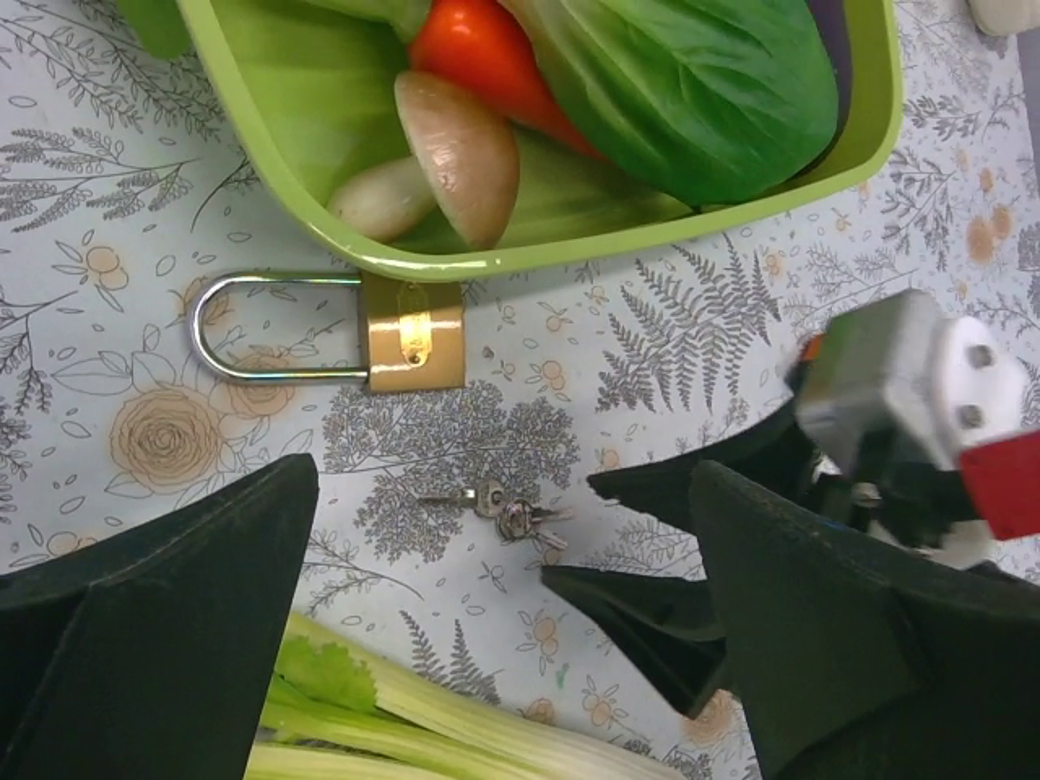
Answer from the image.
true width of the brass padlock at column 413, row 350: 2 in
